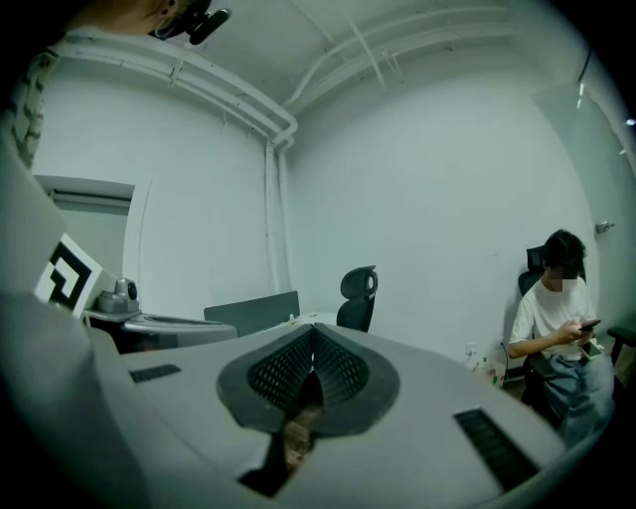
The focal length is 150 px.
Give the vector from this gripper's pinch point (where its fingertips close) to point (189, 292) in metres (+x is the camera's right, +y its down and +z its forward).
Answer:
(-0.794, 0.207, 0.673)

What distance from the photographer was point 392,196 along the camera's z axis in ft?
3.720

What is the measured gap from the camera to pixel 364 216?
1263mm

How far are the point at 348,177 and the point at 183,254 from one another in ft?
4.917

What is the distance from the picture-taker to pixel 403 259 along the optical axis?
1072 millimetres

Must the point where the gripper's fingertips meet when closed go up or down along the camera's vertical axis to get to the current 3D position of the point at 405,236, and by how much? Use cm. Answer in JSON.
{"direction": "up", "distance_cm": 17.7}

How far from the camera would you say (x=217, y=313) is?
79.5 centimetres

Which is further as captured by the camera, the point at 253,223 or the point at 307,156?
the point at 307,156

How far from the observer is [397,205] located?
3.643 feet

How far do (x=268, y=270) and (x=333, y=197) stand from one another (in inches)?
37.00

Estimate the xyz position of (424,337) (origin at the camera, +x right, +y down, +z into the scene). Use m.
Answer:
(0.855, 0.667, 0.929)

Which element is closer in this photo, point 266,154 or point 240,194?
point 240,194

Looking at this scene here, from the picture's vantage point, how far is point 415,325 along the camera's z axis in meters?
0.979

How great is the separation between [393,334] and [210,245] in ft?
5.177

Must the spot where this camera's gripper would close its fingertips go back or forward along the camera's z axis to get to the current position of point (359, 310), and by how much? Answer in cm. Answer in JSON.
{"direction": "forward", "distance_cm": 70.9}

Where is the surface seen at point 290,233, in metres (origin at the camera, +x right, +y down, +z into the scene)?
(-0.261, -0.202, 1.591)

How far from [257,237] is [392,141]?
1.521 metres

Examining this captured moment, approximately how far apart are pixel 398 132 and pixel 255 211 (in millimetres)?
1541

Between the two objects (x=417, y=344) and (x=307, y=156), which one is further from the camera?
(x=307, y=156)

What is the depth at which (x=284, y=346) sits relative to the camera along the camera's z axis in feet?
0.254

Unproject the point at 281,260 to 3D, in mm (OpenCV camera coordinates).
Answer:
(-327, 88, 1452)

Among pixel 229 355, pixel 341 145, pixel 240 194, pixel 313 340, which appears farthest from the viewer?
pixel 341 145

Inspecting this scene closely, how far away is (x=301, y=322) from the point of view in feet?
3.832

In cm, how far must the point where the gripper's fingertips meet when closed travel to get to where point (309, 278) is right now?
144.5

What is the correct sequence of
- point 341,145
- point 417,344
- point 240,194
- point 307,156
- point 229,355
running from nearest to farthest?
1. point 229,355
2. point 417,344
3. point 240,194
4. point 341,145
5. point 307,156

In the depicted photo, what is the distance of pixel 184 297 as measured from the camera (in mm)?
746

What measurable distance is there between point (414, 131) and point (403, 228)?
0.919 meters
